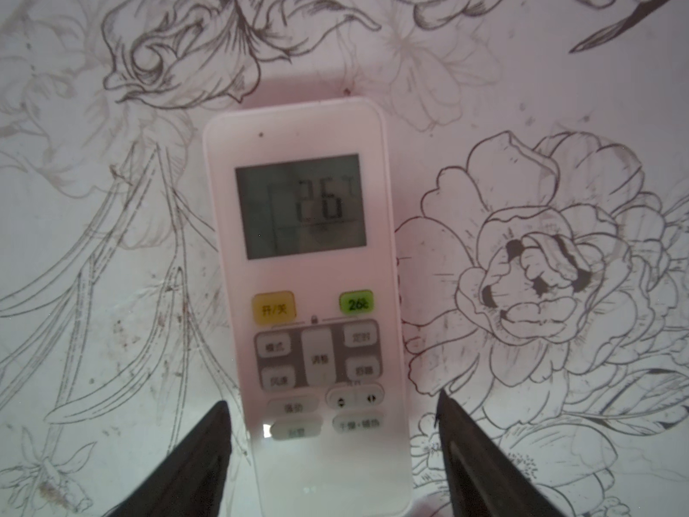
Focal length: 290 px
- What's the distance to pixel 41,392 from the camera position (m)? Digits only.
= 0.109
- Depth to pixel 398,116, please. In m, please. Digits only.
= 0.102
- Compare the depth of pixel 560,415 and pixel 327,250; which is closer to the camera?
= pixel 327,250
